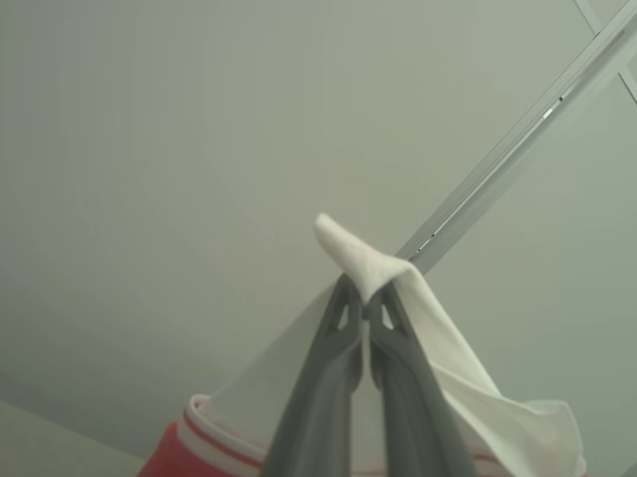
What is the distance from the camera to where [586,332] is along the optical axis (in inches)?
28.52

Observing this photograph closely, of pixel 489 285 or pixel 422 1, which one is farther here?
pixel 489 285

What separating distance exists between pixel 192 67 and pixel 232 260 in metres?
0.271

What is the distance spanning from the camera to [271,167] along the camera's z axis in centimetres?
54.9

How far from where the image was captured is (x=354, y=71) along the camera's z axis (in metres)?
0.519

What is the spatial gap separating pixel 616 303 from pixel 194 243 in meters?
0.856

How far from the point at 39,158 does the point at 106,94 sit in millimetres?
120

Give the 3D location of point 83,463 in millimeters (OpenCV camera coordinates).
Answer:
(-245, 235, 395)

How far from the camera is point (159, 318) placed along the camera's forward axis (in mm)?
607

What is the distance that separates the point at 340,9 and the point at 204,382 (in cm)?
62.3

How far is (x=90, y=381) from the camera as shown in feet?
2.058

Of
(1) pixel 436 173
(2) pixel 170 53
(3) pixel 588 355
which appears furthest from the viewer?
(3) pixel 588 355

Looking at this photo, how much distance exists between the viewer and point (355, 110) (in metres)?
0.537

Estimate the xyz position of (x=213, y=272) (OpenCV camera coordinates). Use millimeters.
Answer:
(-162, 55, 595)

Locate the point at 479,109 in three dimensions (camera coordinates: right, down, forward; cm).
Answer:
(25.4, -20.5, 55.8)

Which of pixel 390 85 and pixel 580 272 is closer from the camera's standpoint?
pixel 390 85

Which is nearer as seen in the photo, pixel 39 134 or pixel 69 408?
pixel 39 134

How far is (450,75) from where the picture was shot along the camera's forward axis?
537mm

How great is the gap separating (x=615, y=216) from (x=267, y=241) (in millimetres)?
665

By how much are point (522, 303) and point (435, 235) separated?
10.27 inches

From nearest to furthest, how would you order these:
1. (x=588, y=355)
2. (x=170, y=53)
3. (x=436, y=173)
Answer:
(x=170, y=53)
(x=436, y=173)
(x=588, y=355)

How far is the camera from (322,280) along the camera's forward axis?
2.081 feet

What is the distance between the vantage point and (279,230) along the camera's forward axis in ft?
1.927
